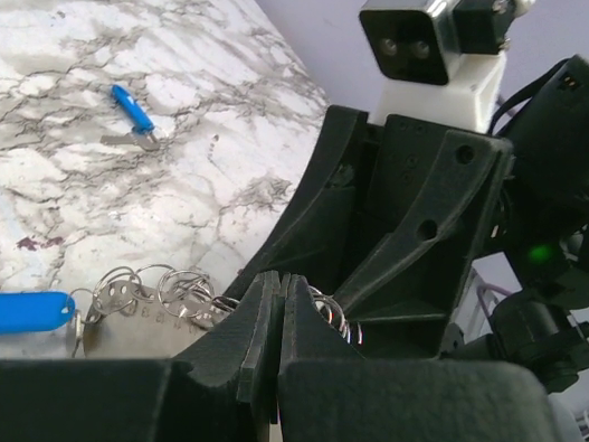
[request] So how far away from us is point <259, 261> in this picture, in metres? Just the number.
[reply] 0.192
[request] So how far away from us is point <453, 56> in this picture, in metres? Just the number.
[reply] 0.189
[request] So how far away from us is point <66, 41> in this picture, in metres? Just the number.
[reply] 0.367
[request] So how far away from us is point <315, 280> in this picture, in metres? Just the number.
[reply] 0.217
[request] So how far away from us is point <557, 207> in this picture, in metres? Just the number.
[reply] 0.247
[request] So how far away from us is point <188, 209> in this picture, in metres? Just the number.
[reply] 0.349
